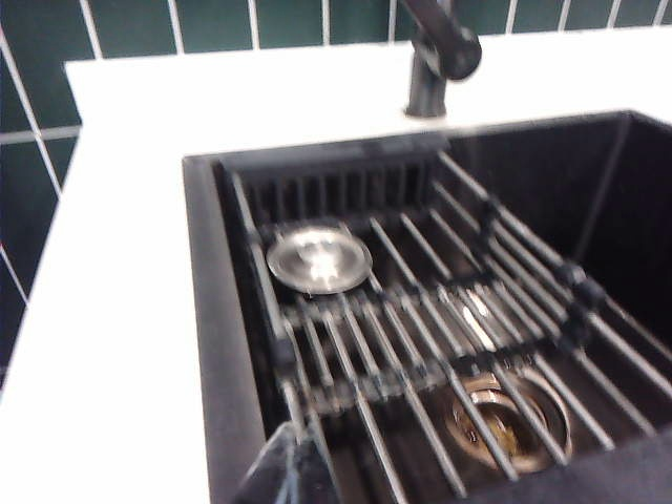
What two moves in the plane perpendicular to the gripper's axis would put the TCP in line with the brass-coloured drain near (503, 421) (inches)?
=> Right 6.3 inches and down 11.4 inches.
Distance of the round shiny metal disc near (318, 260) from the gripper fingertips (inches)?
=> ~11.5 inches.
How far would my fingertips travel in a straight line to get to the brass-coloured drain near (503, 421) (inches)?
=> ~16.6 inches.
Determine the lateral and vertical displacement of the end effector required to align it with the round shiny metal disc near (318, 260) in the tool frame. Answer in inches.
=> Left 0.6 inches and down 4.4 inches.
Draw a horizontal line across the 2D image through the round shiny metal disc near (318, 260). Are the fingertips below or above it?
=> Below.
